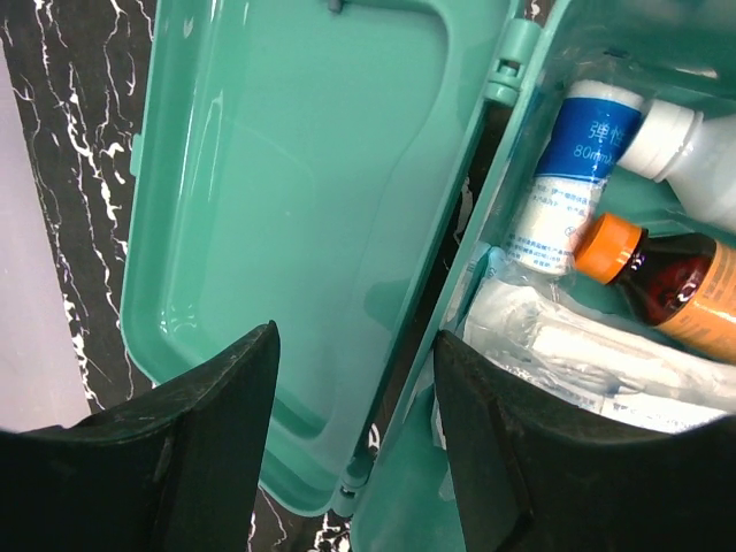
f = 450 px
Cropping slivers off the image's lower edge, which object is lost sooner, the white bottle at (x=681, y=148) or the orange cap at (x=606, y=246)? The orange cap.
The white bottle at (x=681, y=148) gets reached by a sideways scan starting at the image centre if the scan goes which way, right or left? Right.
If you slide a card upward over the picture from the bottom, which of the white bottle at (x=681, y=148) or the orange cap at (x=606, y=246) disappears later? The white bottle.
